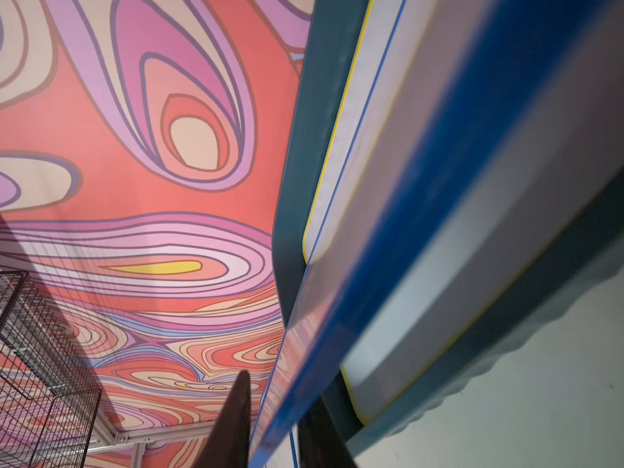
Question: In this picture, how far from the camera is pixel 196,394?
[A] 46.2 inches [B] 17.0 inches [C] 28.0 inches
Answer: C

Question: From where this photo was taken, how far away is pixel 295,140?
[A] 6.6 inches [B] 11.4 inches
Answer: B

Question: Where along the depth axis is pixel 212,41, counting from the camera?
[A] 22.3 inches [B] 14.1 inches [C] 35.4 inches [D] 8.9 inches
Answer: D

Question: Nearer to camera: pixel 225,189, or pixel 253,277?
[A] pixel 253,277 [B] pixel 225,189
Answer: B

Question: how far apart pixel 309,41 and pixel 196,394
[A] 20.1 inches [B] 32.5 inches
Answer: B

